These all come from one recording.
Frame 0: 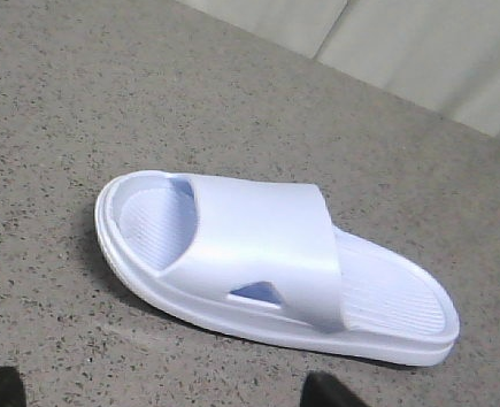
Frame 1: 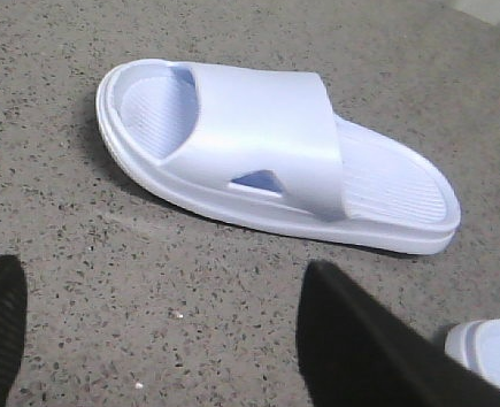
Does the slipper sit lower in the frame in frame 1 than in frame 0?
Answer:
no
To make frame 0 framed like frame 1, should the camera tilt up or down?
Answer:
down
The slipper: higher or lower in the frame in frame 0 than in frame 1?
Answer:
lower
